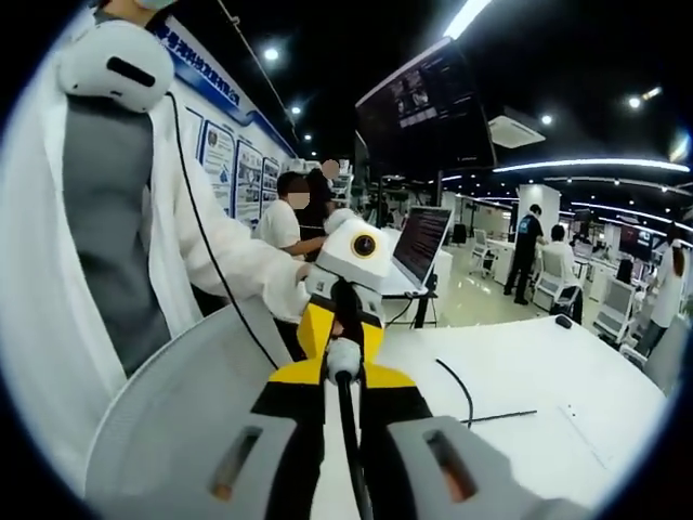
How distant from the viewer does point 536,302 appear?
2.283m

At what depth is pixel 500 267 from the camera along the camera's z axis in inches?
137.04

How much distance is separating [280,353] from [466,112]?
0.657 metres

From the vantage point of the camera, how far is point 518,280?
2914 millimetres

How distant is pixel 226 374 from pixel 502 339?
0.781 meters

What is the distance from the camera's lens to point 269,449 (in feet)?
0.141

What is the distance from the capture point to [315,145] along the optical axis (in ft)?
14.735

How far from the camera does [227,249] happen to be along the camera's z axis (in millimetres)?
319

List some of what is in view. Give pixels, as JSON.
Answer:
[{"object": "thin black cable", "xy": [349, 432]}]

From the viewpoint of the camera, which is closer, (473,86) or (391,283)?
(473,86)

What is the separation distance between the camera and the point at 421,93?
49.5 centimetres

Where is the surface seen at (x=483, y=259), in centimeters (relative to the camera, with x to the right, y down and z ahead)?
(265.8, -3.7, 385.9)

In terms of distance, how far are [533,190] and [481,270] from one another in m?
2.859

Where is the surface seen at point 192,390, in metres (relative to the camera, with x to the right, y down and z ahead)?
(-0.170, 0.143, 0.179)

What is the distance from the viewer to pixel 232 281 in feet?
1.051

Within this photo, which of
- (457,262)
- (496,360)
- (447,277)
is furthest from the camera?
(457,262)

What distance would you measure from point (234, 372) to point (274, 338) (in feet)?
0.379

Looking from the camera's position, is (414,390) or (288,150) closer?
(414,390)
